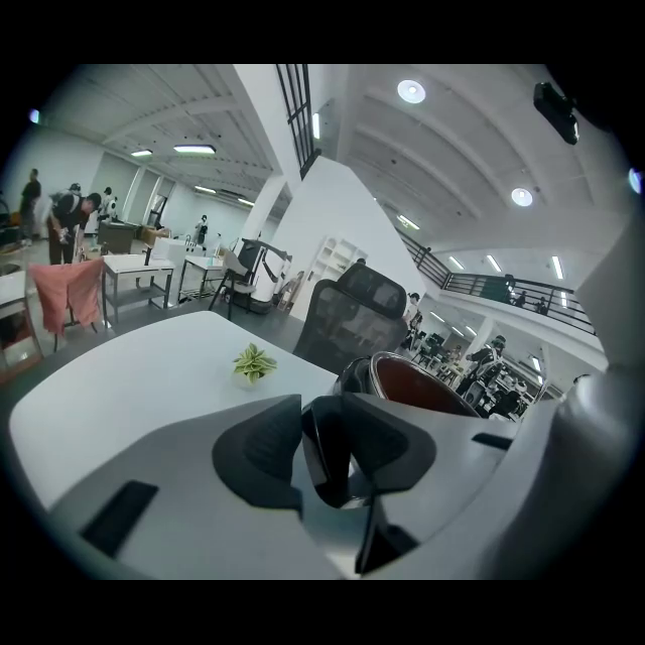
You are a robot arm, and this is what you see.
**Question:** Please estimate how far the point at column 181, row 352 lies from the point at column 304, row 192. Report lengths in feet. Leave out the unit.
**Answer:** 13.2

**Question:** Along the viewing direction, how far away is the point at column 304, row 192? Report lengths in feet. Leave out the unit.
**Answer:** 9.7

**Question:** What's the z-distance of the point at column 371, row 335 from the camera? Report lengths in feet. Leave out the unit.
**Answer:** 2.4

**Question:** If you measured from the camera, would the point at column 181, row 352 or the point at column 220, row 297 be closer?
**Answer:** point at column 181, row 352

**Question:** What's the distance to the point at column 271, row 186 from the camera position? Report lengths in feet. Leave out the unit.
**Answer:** 7.2

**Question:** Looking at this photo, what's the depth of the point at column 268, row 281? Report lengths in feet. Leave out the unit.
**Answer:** 7.5

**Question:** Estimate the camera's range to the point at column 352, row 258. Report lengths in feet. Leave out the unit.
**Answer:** 10.6

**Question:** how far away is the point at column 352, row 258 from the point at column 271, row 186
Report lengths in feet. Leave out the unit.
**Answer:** 7.1

